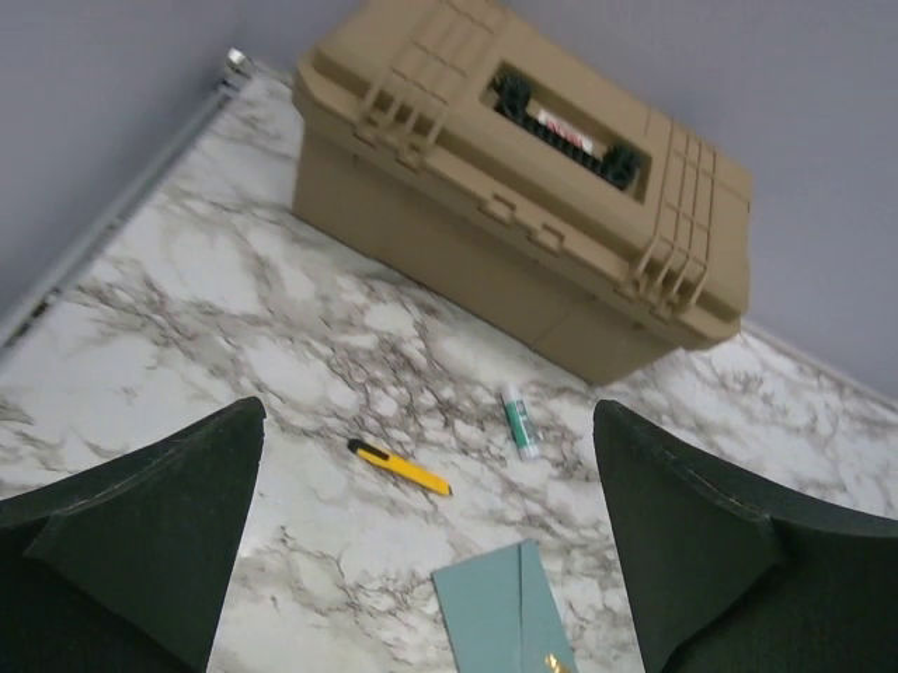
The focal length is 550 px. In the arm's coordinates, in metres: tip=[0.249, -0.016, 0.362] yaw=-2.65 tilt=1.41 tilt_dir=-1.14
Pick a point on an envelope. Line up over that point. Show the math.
Envelope: at (497, 603)
Going straight down, the gripper lands at: (272, 573)
Error right in the picture ≈ 0.198 m
Error up in the picture ≈ -0.015 m
Picture right, in the arm's axes = (cos(yaw), sin(yaw)) = (cos(-2.65), sin(-2.65)) = (-0.882, -0.472)
Picture up, in the arm's axes = (-sin(yaw), cos(yaw)) = (0.472, -0.882)
Move = error right · picture right + error up · picture up = 0.198 · (-0.882, -0.472) + (-0.015) · (0.472, -0.882) = (-0.182, -0.080) m
Target = tip + move = (0.249, -0.016) + (-0.182, -0.080) = (0.067, -0.096) m
Distance to move = √((-0.182)² + (-0.080)²) = 0.199 m
Lined up already (within 0.02 m)? 0.199 ≥ 0.02, so no
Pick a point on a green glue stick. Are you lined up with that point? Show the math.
Green glue stick: at (515, 410)
Going straight down, the gripper lands at: (272, 573)
Error right in the picture ≈ 0.219 m
Error up in the picture ≈ 0.170 m
Picture right, in the arm's axes = (cos(yaw), sin(yaw)) = (cos(-2.65), sin(-2.65)) = (-0.882, -0.472)
Picture up, in the arm's axes = (-sin(yaw), cos(yaw)) = (0.472, -0.882)
Move = error right · picture right + error up · picture up = 0.219 · (-0.882, -0.472) + 0.170 · (0.472, -0.882) = (-0.113, -0.253) m
Target = tip + move = (0.249, -0.016) + (-0.113, -0.253) = (0.136, -0.269) m
Distance to move = √((-0.113)² + (-0.253)²) = 0.277 m
Lined up (within 0.02 m)? 0.277 ≥ 0.02, so no
